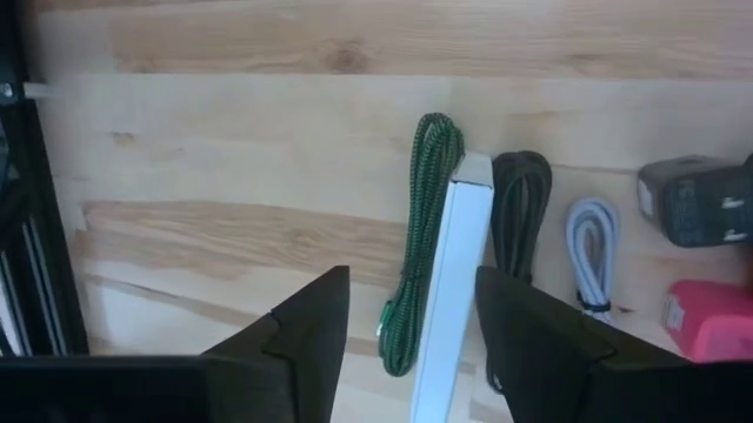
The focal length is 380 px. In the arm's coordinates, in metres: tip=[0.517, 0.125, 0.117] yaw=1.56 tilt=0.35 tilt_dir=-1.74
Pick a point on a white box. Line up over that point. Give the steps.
White box: at (453, 295)
Going straight down, the gripper lands at: (443, 232)
Offset right in the image ≈ 0.005 m
Offset up in the image ≈ -0.025 m
Image right, in the arm's axes = (cos(yaw), sin(yaw)) = (cos(1.56), sin(1.56)) = (0.011, 1.000)
Image up, in the arm's axes = (-sin(yaw), cos(yaw)) = (-1.000, 0.011)
Move = offset right * image right + offset up * image up = 0.005 * (0.011, 1.000) + (-0.025) * (-1.000, 0.011) = (0.025, 0.005) m
New position = tip + move = (0.517, 0.125) + (0.025, 0.005) = (0.542, 0.130) m
Distance to move = sqrt(0.025^2 + 0.005^2) = 0.025 m
Lined up to begin with (within 0.02 m)? 0.025 >= 0.02, so no
